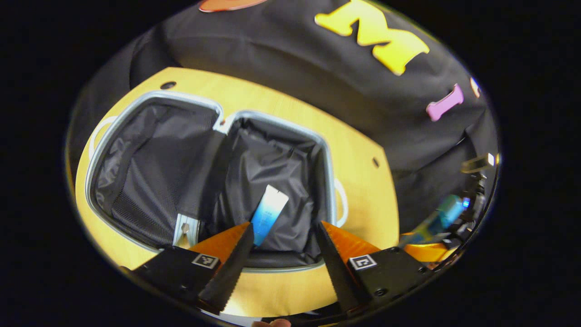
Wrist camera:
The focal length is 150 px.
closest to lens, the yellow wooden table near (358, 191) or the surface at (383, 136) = The yellow wooden table near (358, 191).
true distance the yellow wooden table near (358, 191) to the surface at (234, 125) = 16 inches.
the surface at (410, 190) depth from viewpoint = 28 inches.
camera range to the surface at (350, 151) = 19 inches.
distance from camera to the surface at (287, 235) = 9 inches.
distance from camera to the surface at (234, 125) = 10 inches.
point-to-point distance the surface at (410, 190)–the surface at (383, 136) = 20 inches.
